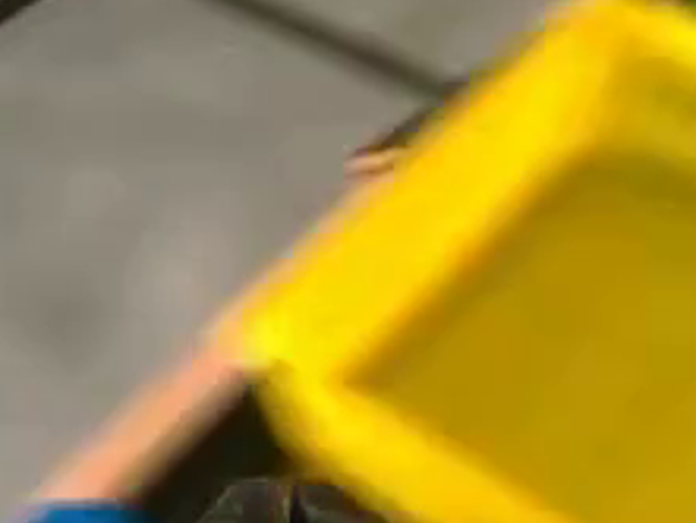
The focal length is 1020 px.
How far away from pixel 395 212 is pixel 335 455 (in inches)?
2.33

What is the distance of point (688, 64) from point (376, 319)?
101mm

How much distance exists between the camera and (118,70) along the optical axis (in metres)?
1.737

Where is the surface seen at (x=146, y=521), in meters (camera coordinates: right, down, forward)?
(-0.047, 0.060, 0.229)

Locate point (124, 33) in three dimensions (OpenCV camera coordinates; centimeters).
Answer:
(-39.9, -40.1, 180.5)

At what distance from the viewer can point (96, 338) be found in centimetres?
135.3

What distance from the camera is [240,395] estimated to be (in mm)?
252

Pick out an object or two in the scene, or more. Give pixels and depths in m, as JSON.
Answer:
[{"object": "yellow basket", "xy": [666, 379], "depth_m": 0.262}]

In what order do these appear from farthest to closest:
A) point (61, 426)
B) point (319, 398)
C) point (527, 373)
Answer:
1. point (61, 426)
2. point (527, 373)
3. point (319, 398)

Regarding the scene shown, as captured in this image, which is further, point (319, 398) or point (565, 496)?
point (565, 496)

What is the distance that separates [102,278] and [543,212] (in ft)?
3.933

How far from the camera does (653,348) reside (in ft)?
0.879

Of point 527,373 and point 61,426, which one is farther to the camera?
point 61,426

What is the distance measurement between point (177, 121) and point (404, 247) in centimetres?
145.3

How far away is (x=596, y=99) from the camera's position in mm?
287

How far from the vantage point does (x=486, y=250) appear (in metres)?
0.284

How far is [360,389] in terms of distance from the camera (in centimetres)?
25.4

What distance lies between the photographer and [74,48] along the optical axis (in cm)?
177.3
